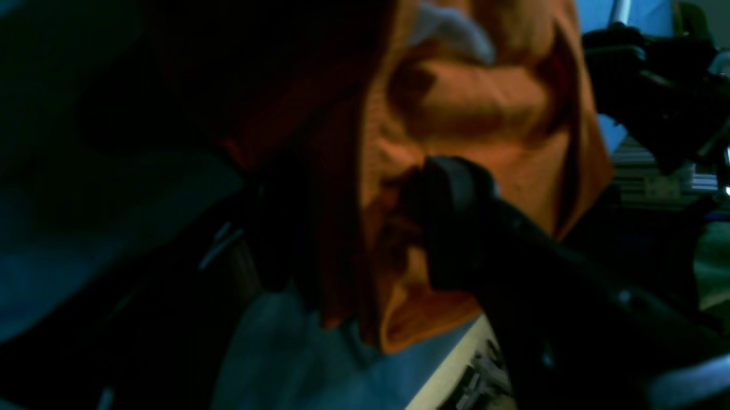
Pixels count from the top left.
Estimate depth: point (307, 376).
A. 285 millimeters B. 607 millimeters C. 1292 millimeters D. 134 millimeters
D
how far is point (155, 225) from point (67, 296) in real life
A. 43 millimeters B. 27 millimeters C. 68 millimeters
B
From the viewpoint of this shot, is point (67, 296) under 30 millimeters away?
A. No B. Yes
A
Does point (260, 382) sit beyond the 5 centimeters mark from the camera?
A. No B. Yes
B
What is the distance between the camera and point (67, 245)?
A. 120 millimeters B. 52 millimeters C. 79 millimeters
C
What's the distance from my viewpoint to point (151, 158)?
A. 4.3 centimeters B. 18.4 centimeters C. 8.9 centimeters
C
